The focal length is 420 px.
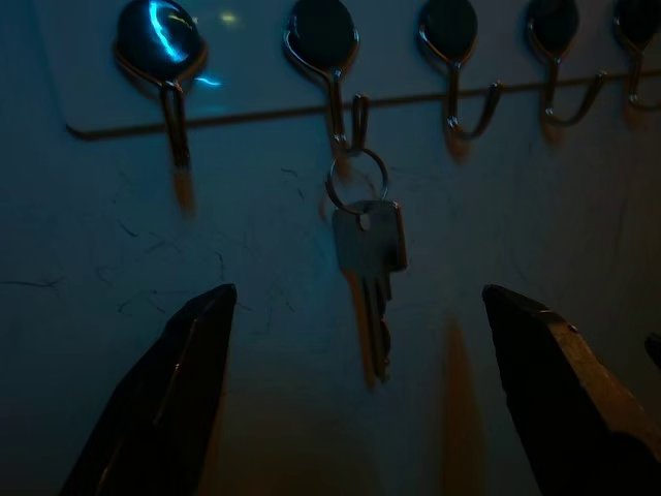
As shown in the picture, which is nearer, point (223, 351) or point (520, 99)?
point (223, 351)

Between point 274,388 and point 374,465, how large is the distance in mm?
50

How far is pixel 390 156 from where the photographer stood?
131 millimetres

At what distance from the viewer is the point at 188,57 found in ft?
0.33

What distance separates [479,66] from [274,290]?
0.10 meters

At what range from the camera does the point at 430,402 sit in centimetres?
15.0

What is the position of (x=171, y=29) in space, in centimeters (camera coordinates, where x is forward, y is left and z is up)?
(9.9, 3.9, 5.3)

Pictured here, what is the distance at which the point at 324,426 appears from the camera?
136 millimetres

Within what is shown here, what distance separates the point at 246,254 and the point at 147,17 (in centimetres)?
6.4

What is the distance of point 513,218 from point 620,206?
0.06 metres

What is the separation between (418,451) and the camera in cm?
15.1

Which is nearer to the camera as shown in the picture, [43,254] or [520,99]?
[43,254]

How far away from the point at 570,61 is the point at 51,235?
177 mm

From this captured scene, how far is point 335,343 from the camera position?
13.3cm

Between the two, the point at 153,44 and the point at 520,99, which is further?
the point at 520,99

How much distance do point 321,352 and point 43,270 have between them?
80mm

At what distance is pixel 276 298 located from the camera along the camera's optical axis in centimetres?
12.5

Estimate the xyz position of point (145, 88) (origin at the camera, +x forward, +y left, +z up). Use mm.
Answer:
(102, 47, 40)

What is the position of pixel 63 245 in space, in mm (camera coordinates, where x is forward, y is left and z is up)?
(103, 68, 1)

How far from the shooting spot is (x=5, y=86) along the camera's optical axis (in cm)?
9.4

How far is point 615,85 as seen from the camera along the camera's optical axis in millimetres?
158
